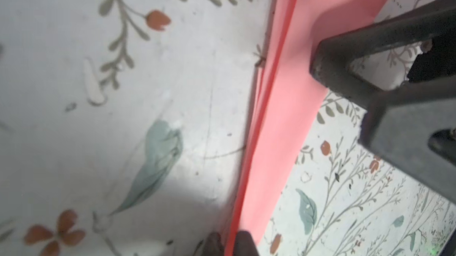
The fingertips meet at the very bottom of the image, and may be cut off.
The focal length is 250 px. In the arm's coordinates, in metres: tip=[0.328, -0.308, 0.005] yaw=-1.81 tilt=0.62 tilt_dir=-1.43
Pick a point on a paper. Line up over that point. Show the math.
Paper: pixel (282, 112)
Going straight down, the gripper lands at: (220, 238)
Offset right in the picture ≈ 0.027 m
Offset up in the picture ≈ 0.044 m
Picture right, in the arm's axes = (cos(yaw), sin(yaw)) = (cos(-1.81), sin(-1.81)) = (-0.237, -0.972)
Picture up, in the arm's axes = (-sin(yaw), cos(yaw)) = (0.972, -0.237)
Move = offset right × picture right + offset up × picture up = 0.027 × (-0.237, -0.972) + 0.044 × (0.972, -0.237) = (0.036, -0.037) m
New position = tip + move = (0.328, -0.308) + (0.036, -0.037) = (0.364, -0.345) m
Distance to move = √(0.036² + (-0.037)²) = 0.052 m
Lined up already (within 0.02 m)? 0.052 ≥ 0.02, so no
